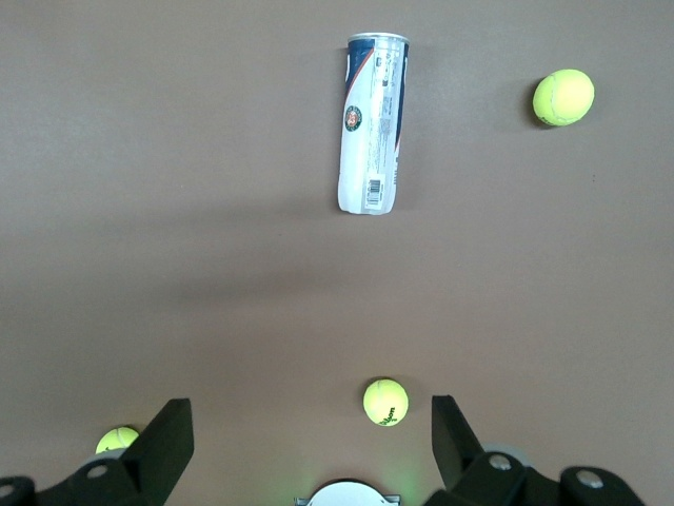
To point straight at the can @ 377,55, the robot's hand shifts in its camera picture up.
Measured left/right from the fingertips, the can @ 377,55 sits 5.8 centimeters right.
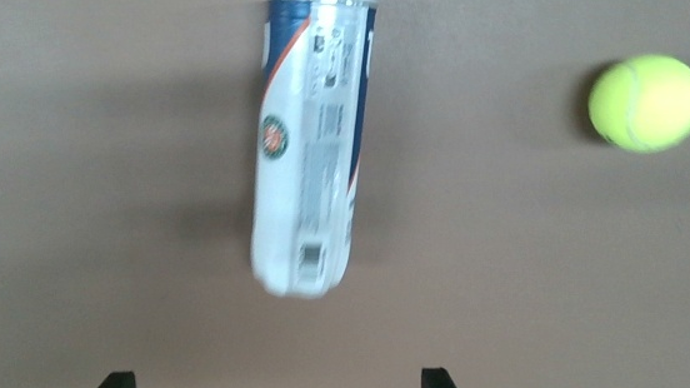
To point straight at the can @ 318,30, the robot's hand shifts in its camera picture up.
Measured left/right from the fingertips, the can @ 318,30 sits 1.6 centimeters right.
